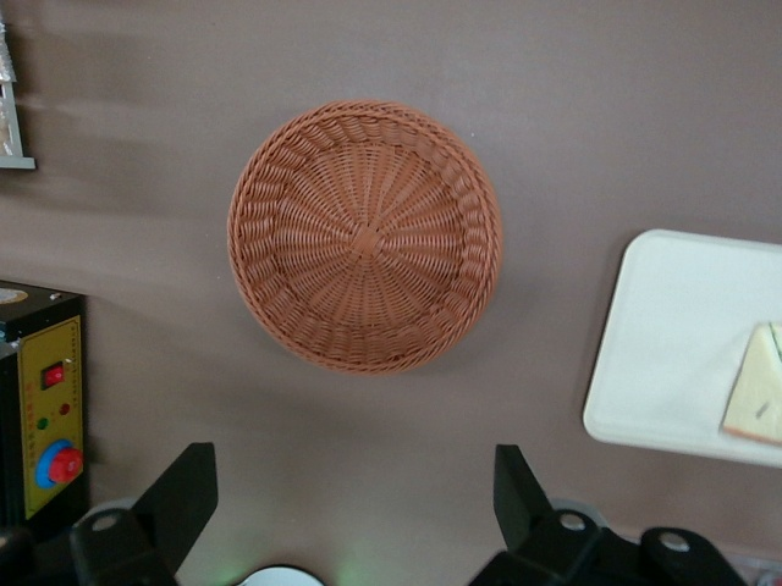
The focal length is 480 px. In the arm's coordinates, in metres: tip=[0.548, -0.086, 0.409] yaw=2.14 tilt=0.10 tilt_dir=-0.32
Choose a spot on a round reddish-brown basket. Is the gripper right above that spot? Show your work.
Round reddish-brown basket: at (364, 228)
Going straight down, the gripper lands at: (407, 267)
Gap right in the image ≈ -0.049 m
Gap up in the image ≈ 0.044 m
Image right, in the arm's axes = (cos(yaw), sin(yaw)) = (cos(2.14), sin(2.14)) = (-0.539, 0.842)
Image up, in the arm's axes = (-sin(yaw), cos(yaw)) = (-0.842, -0.539)
Move = gap right × image right + gap up × image up = -0.049 × (-0.539, 0.842) + 0.044 × (-0.842, -0.539) = (-0.011, -0.065) m
Goal = tip + move = (0.548, -0.086) + (-0.011, -0.065) = (0.537, -0.151) m
Length of the move = √((-0.011)² + (-0.065)²) = 0.066 m
Lined up (within 0.02 m)? 0.066 ≥ 0.02, so no
